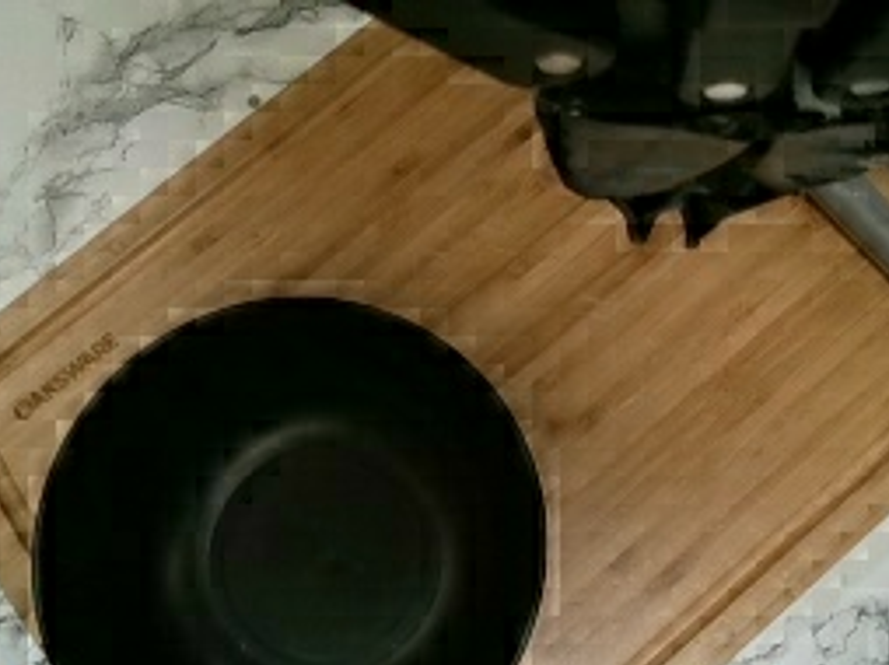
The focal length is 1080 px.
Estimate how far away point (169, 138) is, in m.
0.479
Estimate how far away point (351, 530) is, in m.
0.420
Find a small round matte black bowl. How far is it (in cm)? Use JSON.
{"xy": [288, 533], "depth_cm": 42.0}
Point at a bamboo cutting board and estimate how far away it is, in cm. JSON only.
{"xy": [743, 397], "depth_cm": 42.7}
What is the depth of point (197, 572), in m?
0.414
